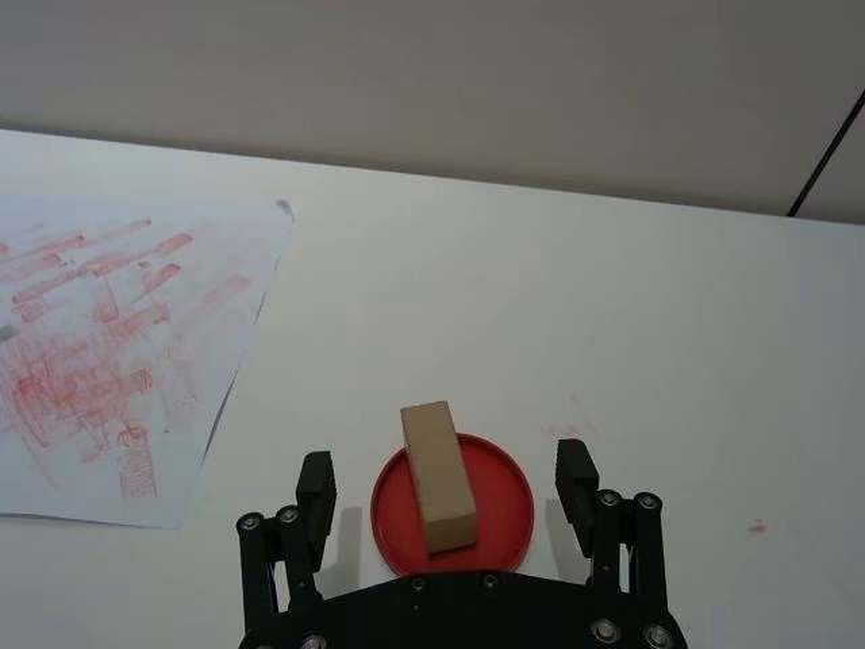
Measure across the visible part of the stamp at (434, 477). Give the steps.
Real size ≈ 1.9 cm
Endpoints: (414, 482), (465, 471)
Size in pixels = √((465 − 414)² + (482 − 471)²) = 52 px
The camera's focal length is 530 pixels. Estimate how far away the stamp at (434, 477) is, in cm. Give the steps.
Depth = focal length × real size ÷ size in pixels = 530 × 1.9 ÷ 52 = 19.4 cm
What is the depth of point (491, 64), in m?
0.301
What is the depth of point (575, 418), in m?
0.252
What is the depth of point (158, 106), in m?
0.369
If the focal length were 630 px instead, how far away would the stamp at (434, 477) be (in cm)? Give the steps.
Depth = focal length × real size ÷ size in pixels = 630 × 1.9 ÷ 52 = 23.0 cm
